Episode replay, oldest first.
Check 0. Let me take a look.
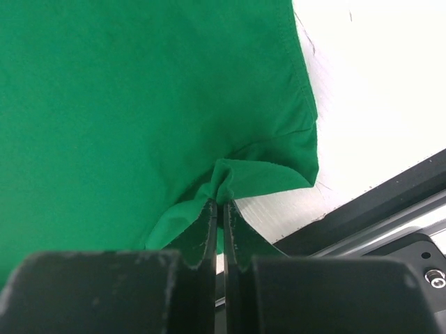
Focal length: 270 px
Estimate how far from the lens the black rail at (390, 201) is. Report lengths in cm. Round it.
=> About 22 cm.
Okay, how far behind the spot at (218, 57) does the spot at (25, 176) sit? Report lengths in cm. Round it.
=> That's about 4 cm.
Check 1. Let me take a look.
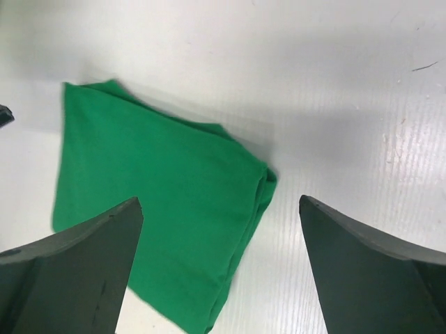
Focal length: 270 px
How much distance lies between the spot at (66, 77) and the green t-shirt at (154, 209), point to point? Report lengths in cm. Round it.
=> ~20 cm
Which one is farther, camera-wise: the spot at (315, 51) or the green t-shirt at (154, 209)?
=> Looks like the green t-shirt at (154, 209).
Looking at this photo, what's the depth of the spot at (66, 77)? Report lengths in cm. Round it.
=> 33 cm, roughly.
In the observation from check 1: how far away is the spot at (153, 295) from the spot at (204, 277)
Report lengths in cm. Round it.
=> Looks like 7 cm.
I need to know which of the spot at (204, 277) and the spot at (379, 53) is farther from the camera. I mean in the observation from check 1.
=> The spot at (204, 277) is the more distant one.
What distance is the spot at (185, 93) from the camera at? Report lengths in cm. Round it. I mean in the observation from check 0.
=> Looks like 20 cm.
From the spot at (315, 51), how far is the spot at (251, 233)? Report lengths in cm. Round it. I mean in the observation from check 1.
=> Roughly 17 cm in a straight line.
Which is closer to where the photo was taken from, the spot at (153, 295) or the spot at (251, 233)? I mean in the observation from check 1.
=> The spot at (251, 233), by the look of it.
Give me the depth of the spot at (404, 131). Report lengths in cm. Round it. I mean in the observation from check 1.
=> Approximately 20 cm.
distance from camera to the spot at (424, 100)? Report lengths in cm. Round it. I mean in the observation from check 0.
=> 18 cm from the camera.
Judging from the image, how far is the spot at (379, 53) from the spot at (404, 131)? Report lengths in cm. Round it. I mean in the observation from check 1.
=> Roughly 6 cm.
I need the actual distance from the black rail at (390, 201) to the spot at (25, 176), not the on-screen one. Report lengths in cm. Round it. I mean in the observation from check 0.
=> Best guess: 30 cm.
